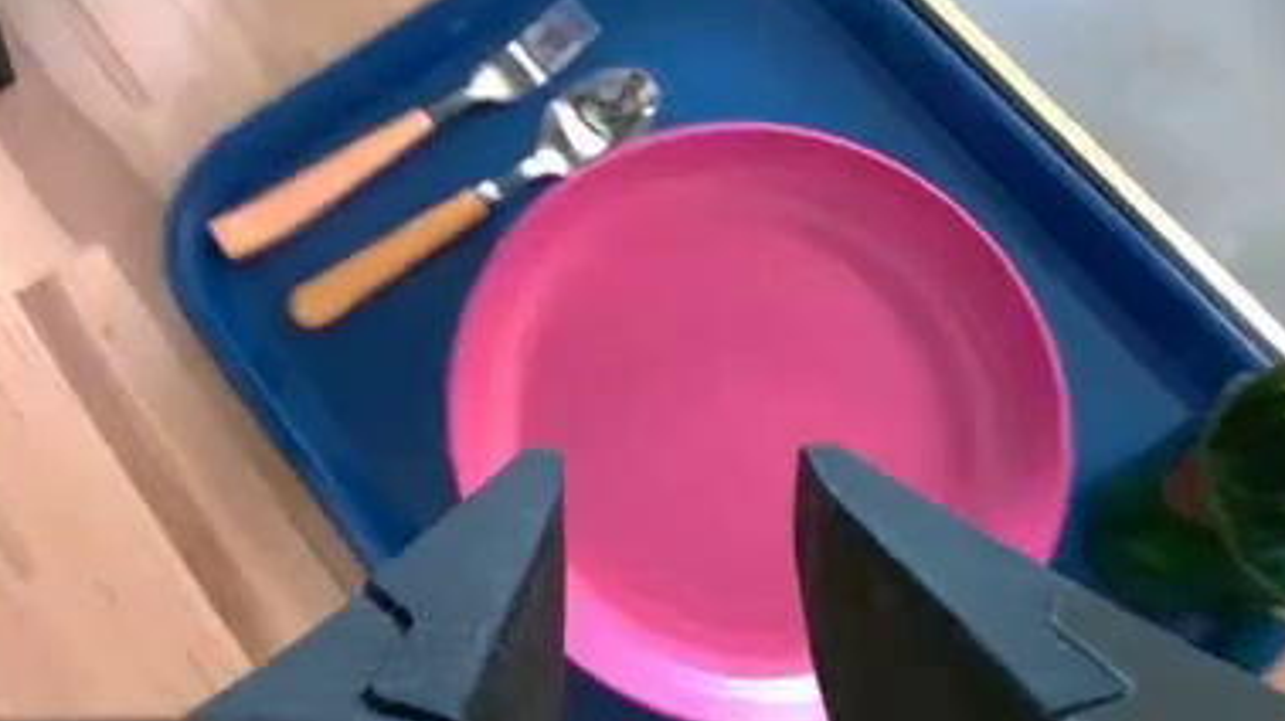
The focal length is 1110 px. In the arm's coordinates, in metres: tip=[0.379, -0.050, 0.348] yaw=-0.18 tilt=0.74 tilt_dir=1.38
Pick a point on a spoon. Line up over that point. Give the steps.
Spoon: at (603, 110)
Going straight down, the gripper lands at: (612, 676)
Offset right in the picture: about -0.002 m
Offset up in the picture: about 0.252 m
Picture right, in the arm's axes = (cos(yaw), sin(yaw)) = (cos(-0.18), sin(-0.18)) = (0.984, -0.179)
Picture up, in the arm's axes = (-sin(yaw), cos(yaw)) = (0.179, 0.984)
Move = offset right * picture right + offset up * picture up = -0.002 * (0.984, -0.179) + 0.252 * (0.179, 0.984) = (0.043, 0.248) m
Target = tip + move = (0.379, -0.050) + (0.043, 0.248) = (0.422, 0.198) m
Distance to move = sqrt(0.043^2 + 0.248^2) = 0.252 m
Lined up to begin with (within 0.02 m)? 0.252 >= 0.02, so no
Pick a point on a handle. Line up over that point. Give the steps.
Handle: at (246, 229)
Going straight down, the gripper lands at: (612, 676)
Offset right in the picture: about -0.161 m
Offset up in the picture: about 0.188 m
Picture right, in the arm's axes = (cos(yaw), sin(yaw)) = (cos(-0.18), sin(-0.18)) = (0.984, -0.179)
Picture up, in the arm's axes = (-sin(yaw), cos(yaw)) = (0.179, 0.984)
Move = offset right * picture right + offset up * picture up = -0.161 * (0.984, -0.179) + 0.188 * (0.179, 0.984) = (-0.125, 0.214) m
Target = tip + move = (0.379, -0.050) + (-0.125, 0.214) = (0.254, 0.164) m
Distance to move = sqrt((-0.125)^2 + 0.214^2) = 0.248 m
Lined up to begin with (within 0.02 m)? 0.248 >= 0.02, so no
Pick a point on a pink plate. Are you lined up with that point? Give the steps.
Pink plate: at (746, 300)
Going straight down, the gripper lands at: (612, 676)
Offset right in the picture: about 0.060 m
Offset up in the picture: about 0.160 m
Picture right, in the arm's axes = (cos(yaw), sin(yaw)) = (cos(-0.18), sin(-0.18)) = (0.984, -0.179)
Picture up, in the arm's axes = (-sin(yaw), cos(yaw)) = (0.179, 0.984)
Move = offset right * picture right + offset up * picture up = 0.060 * (0.984, -0.179) + 0.160 * (0.179, 0.984) = (0.088, 0.147) m
Target = tip + move = (0.379, -0.050) + (0.088, 0.147) = (0.467, 0.097) m
Distance to move = sqrt(0.088^2 + 0.147^2) = 0.171 m
Lined up (within 0.02 m)? 0.171 >= 0.02, so no
